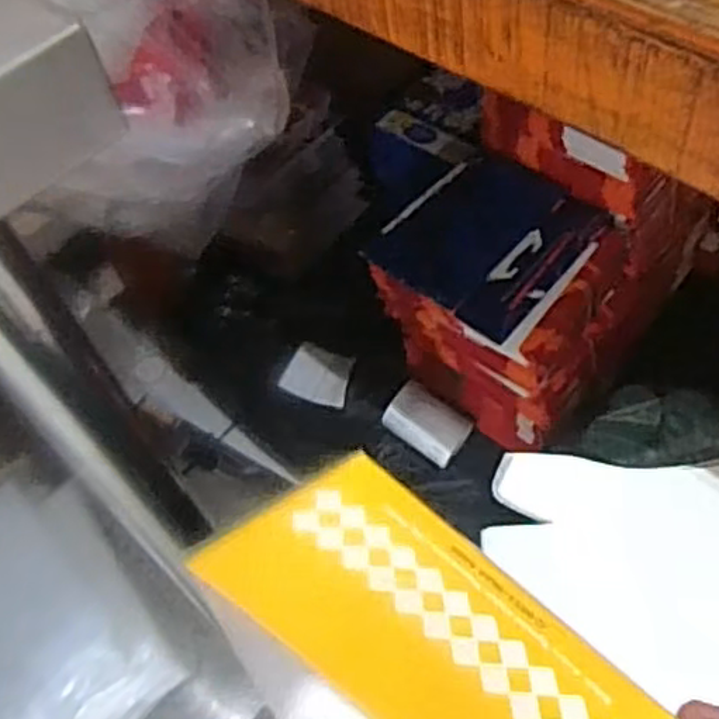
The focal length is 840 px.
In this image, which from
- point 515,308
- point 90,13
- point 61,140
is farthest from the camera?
point 515,308

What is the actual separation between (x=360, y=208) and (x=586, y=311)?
0.421 m

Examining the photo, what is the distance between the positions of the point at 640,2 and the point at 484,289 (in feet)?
1.684

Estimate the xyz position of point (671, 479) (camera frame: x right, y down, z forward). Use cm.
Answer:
(16.5, 6.0, 45.3)

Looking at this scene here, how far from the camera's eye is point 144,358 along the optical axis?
4.045 feet

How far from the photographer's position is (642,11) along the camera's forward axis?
22.4 centimetres

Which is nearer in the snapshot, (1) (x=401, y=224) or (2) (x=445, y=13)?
(2) (x=445, y=13)

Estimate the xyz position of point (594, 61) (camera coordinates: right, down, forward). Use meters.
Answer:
(0.075, -0.095, 0.252)

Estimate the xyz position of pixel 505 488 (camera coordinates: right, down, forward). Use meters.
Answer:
(0.077, 0.063, 0.453)

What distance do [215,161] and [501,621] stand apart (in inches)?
15.04

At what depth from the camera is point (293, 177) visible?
99.6cm

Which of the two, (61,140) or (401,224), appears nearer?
(61,140)

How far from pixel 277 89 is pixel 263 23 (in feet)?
0.151

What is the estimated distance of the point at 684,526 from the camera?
0.446 meters

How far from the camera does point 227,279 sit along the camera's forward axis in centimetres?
107.1

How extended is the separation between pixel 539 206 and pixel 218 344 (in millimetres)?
466

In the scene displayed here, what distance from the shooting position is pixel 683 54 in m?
0.226

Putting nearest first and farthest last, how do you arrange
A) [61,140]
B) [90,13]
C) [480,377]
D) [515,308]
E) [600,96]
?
[61,140] < [600,96] < [90,13] < [515,308] < [480,377]

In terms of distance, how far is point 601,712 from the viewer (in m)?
0.179

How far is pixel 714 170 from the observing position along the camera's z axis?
250 mm

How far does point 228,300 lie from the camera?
1069 millimetres

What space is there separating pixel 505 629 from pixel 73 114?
0.567ft
